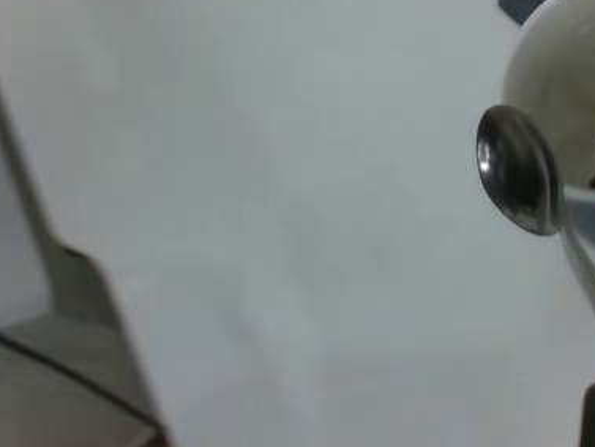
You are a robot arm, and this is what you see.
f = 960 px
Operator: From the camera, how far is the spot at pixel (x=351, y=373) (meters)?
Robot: That's 0.433m.
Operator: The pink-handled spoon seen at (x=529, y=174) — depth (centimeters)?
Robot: Roughly 18.5cm.
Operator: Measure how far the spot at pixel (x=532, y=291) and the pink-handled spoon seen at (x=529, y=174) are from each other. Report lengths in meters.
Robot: I'd say 0.213m.
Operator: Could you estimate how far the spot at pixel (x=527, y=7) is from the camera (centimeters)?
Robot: The camera is 41.8cm from the spot at pixel (x=527, y=7).
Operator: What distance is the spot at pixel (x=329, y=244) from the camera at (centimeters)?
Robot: Estimated at 45.7cm.
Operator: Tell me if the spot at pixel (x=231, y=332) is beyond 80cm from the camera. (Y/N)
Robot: N
